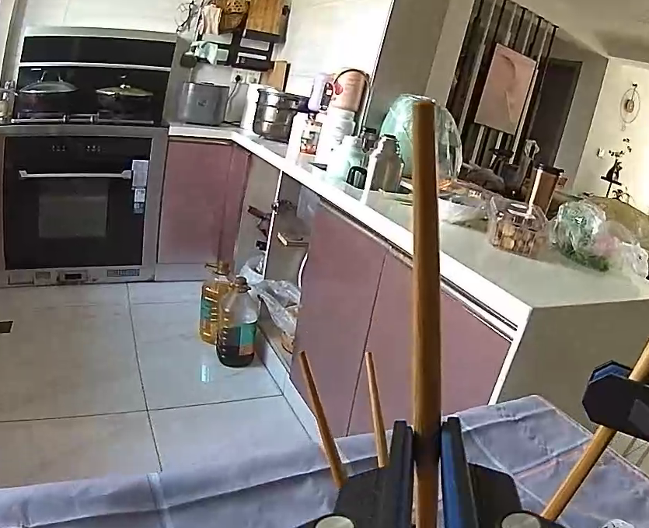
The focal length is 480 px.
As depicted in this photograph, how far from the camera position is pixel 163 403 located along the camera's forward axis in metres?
1.574

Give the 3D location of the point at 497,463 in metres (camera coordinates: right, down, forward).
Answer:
(0.180, 0.213, 0.454)

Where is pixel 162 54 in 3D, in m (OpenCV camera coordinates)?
(-0.940, -1.159, 2.382)

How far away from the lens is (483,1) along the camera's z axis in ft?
10.564

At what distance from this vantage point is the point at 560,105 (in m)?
3.977

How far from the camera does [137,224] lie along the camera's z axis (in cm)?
228.0

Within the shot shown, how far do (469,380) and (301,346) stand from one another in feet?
2.711

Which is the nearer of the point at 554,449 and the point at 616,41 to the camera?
the point at 554,449

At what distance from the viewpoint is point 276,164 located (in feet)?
5.609

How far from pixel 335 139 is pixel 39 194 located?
1439mm

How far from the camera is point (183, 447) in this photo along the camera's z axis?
4.560 ft

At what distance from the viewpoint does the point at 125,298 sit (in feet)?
7.268

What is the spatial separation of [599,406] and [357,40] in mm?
2025

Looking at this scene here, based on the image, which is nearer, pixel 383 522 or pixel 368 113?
pixel 383 522

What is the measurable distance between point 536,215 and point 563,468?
71.5 centimetres

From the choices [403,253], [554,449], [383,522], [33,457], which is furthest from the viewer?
[33,457]

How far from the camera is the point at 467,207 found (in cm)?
110.5

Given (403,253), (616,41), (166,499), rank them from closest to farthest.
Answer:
(166,499)
(403,253)
(616,41)

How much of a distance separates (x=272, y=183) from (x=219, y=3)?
4.540 feet

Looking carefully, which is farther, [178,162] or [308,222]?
[178,162]

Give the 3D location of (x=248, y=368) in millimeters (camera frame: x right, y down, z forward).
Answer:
(-311, 408, 1865)

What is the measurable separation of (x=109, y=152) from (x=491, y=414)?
211.5 centimetres

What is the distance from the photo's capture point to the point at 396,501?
0.083m
